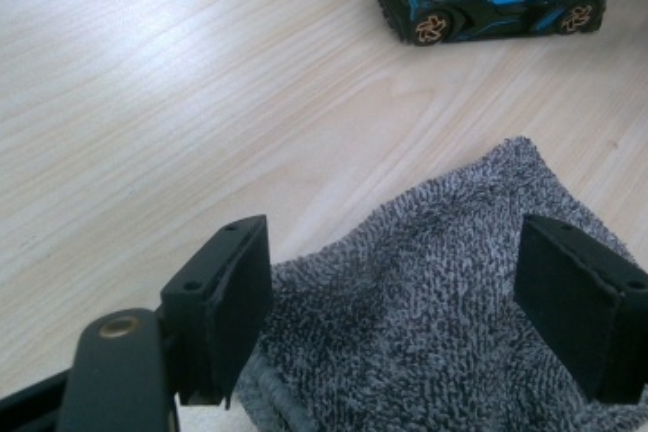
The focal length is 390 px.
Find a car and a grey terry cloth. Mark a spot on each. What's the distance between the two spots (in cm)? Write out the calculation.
Car: at (429, 22), depth: about 20.8 cm
Grey terry cloth: at (402, 348), depth: about 11.5 cm
Offset across the image: about 14.5 cm
Depth offset = 20.8 - 11.5 = 9.3 cm
Straight-line distance = sqrt(offset across the image^2 + depth offset^2) = sqrt(14.5^2 + 9.3^2) = 17.2 cm
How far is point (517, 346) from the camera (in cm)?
12.9
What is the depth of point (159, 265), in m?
0.15
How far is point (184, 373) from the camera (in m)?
0.07
